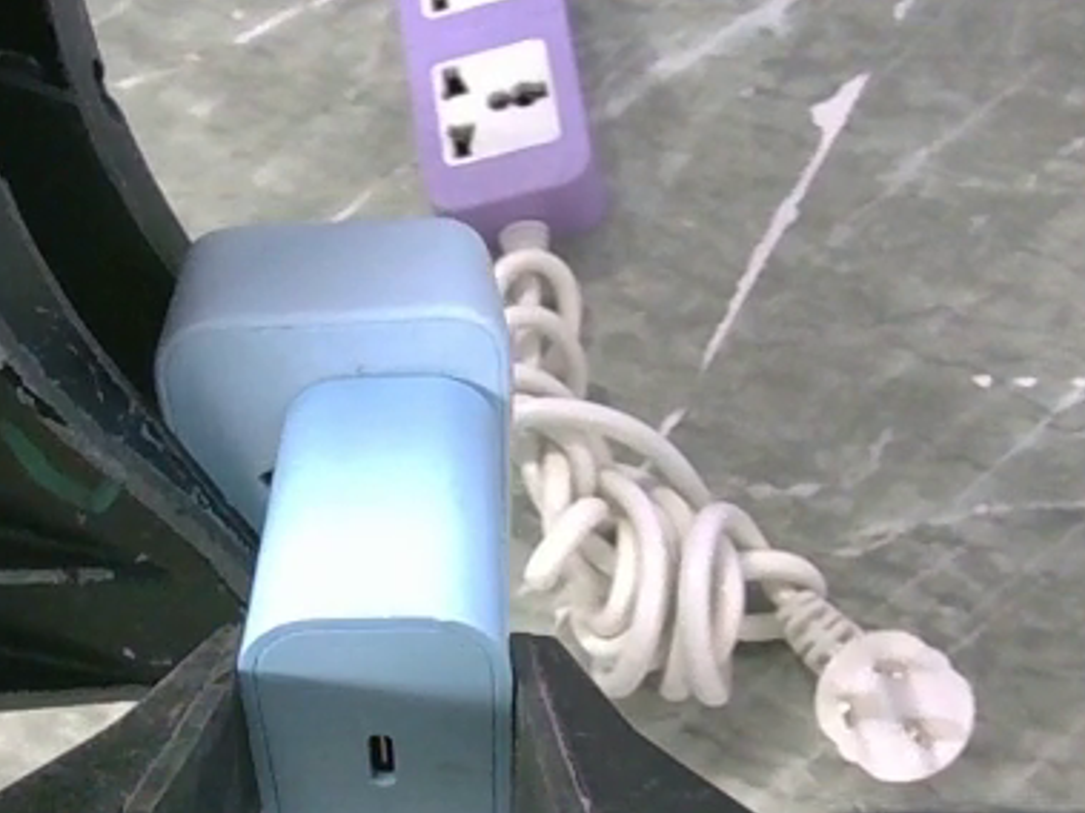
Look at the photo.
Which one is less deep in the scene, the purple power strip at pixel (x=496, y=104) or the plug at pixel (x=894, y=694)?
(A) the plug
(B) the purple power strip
A
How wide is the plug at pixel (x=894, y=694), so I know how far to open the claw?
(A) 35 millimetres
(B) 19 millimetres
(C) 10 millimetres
A
